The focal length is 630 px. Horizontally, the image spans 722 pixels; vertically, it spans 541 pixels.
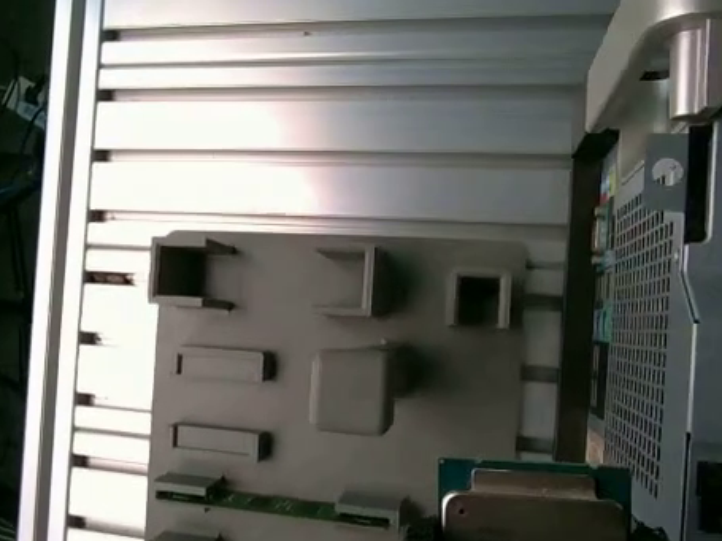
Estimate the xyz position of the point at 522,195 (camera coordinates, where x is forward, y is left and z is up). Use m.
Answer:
(0.334, -0.084, 0.039)

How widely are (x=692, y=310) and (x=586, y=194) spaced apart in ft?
0.494

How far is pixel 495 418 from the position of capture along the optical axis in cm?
30.8

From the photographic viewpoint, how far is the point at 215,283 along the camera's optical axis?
347 mm

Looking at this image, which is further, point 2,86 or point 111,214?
point 2,86

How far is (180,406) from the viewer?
0.349 m

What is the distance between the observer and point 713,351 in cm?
16.7

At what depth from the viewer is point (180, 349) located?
0.348 meters

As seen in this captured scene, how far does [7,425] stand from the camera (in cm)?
123.0

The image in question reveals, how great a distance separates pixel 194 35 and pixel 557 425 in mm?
307

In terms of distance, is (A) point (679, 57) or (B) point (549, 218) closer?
(A) point (679, 57)

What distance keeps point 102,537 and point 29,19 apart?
121.3cm

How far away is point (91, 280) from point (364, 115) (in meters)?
0.197

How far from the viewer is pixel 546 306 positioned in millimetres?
319

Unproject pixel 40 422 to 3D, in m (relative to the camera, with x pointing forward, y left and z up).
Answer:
(0.369, 0.194, -0.092)

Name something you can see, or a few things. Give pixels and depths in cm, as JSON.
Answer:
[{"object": "tray", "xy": [238, 473], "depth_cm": 33.5}, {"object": "ribbed metal table", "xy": [319, 110], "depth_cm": 36.1}, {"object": "long green memory stick", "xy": [268, 506], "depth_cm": 32.3}]

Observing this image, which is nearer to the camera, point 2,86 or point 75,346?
point 75,346

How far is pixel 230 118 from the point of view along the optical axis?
1.233 ft
